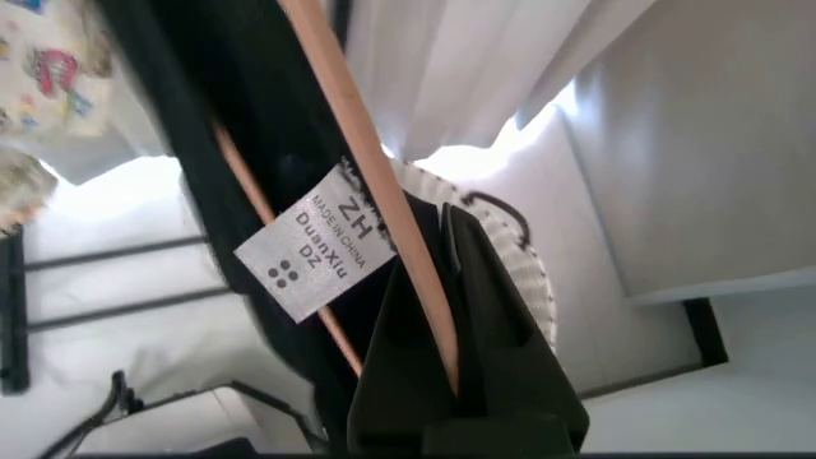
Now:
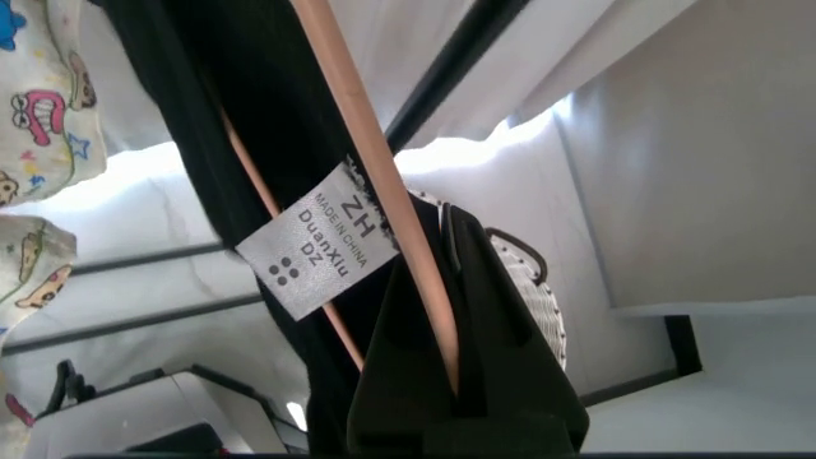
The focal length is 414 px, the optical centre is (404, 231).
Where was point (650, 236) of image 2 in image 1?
[659, 219]
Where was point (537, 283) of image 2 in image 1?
[523, 248]
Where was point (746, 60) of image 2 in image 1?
[737, 29]
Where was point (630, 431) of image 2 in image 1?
[645, 418]
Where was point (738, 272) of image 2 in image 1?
[750, 246]
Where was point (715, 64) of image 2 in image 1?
[708, 37]
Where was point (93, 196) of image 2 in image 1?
[115, 189]
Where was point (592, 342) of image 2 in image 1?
[607, 334]
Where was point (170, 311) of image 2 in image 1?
[182, 295]
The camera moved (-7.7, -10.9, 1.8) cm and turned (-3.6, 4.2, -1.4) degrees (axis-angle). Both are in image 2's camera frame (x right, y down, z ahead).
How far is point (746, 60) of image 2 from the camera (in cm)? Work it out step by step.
Match in image 1: (737, 29)
Lens distortion: too large to triangulate
Depth ~ 90.7 cm
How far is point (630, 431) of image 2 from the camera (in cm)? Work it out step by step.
Match in image 1: (645, 418)
Lens distortion: small
Corrected for the turn = (645, 418) rotated by (3.6, -4.2, 1.4) degrees = (597, 386)
Disparity in y = 386 - 431 = -45 px
Pixels from centre = 386 - 231 = 155 px
Depth = (focal length * move down - pixels from centre * move ahead) / disparity = (414 * (-10.9) - 155 * 1.8) / (-45) = (-4512.6 - 279) / (-45) = -4791.6 / (-45) = 106.5 cm
